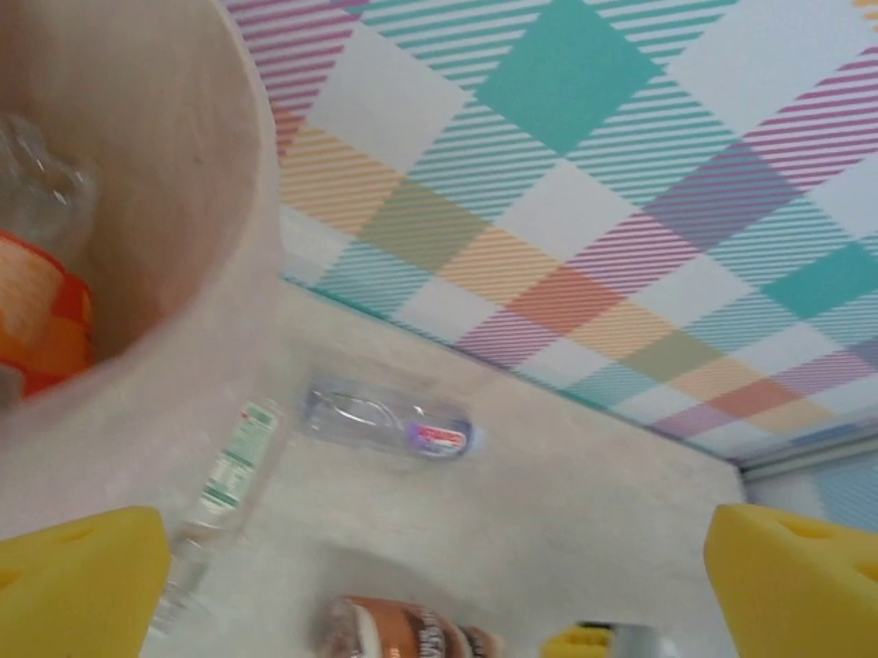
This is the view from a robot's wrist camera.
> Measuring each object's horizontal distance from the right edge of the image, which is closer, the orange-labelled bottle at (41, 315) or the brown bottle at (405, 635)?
the brown bottle
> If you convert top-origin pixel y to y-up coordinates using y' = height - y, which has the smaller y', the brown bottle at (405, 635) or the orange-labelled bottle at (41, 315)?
the brown bottle
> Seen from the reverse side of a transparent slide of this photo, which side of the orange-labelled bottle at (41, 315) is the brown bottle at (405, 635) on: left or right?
left
